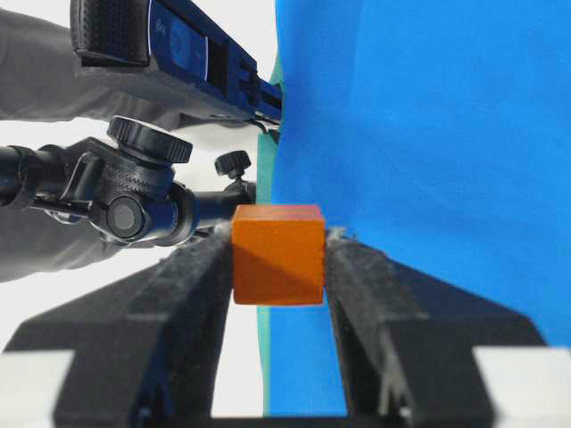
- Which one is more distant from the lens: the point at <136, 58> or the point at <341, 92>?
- The point at <341, 92>
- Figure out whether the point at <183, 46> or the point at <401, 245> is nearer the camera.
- The point at <183, 46>
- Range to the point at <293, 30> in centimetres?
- 40.7 cm
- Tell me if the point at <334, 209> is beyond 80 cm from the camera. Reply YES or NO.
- NO
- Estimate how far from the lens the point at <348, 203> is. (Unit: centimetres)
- 41.2 cm
